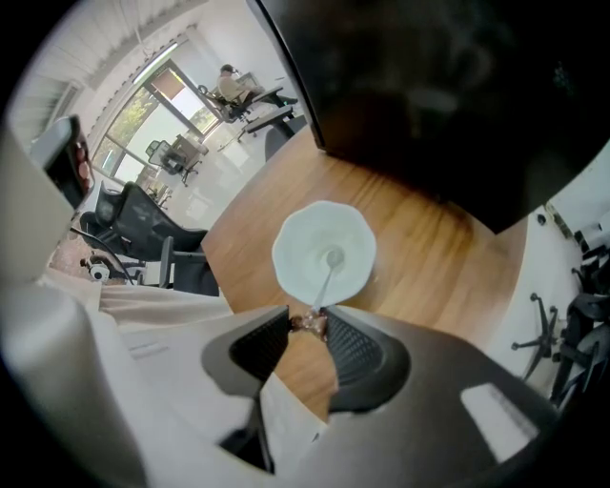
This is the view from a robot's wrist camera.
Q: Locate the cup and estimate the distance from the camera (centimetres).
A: [295, 256], 15 cm
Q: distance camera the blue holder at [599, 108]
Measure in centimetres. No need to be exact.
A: not in this picture
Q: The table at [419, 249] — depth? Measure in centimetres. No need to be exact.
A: 17 cm
